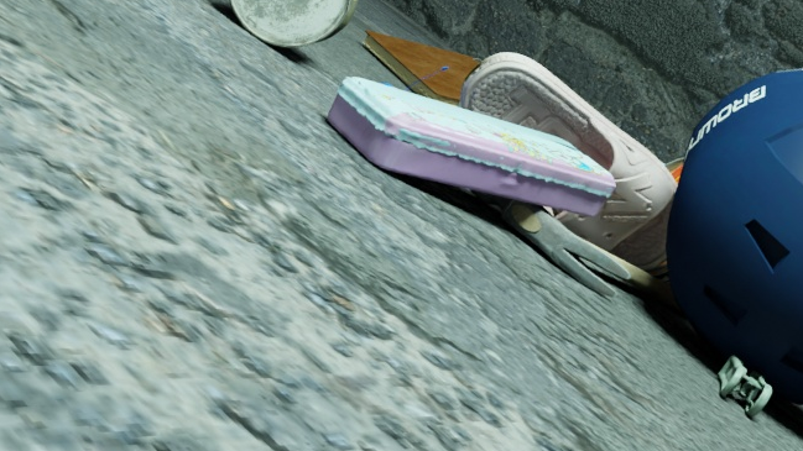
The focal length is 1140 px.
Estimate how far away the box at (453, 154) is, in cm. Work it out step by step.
Opposite edges: (329, 111), (610, 196)
Actual size ≈ 19.2 cm
Apparent size = √((610 − 329)² + (196 − 111)²) = 294 px
Depth = focal length × actual size / apparent size = 1140 × 19.2 / 294 = 74.4 cm
